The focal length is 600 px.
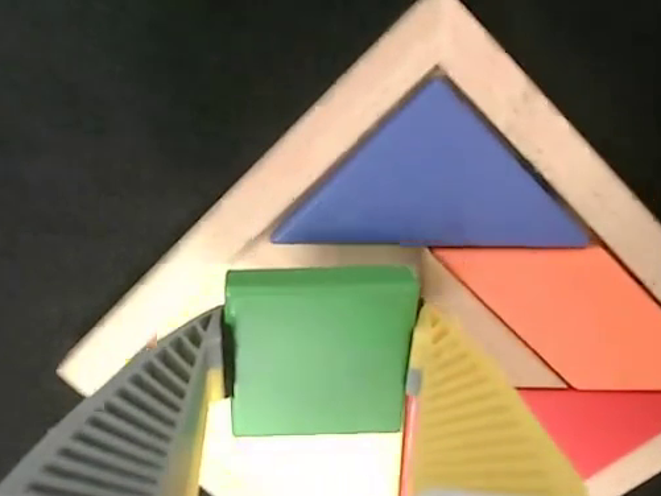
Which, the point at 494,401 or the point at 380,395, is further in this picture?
the point at 380,395

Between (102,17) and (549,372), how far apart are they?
12.2 cm

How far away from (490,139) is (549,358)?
0.05 m

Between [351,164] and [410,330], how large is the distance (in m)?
0.03

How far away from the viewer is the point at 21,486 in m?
0.08

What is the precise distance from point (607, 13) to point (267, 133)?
0.07m

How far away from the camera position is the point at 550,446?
0.302 feet

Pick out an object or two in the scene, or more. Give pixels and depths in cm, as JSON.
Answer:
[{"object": "blue triangle", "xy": [426, 184], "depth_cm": 12.1}, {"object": "green square", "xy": [321, 348], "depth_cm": 11.7}]

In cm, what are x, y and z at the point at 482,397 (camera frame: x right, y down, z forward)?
(2.5, 2.5, 10.3)

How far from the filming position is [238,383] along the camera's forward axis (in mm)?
120

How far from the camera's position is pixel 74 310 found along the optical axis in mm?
137

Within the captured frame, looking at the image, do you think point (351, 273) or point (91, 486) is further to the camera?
point (351, 273)

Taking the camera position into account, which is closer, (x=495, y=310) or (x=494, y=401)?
(x=494, y=401)

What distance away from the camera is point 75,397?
147mm

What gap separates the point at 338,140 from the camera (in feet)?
0.40

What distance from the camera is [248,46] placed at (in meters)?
0.12

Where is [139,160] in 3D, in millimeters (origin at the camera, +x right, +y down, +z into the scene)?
(-41, -19, 125)

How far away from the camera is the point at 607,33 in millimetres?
119
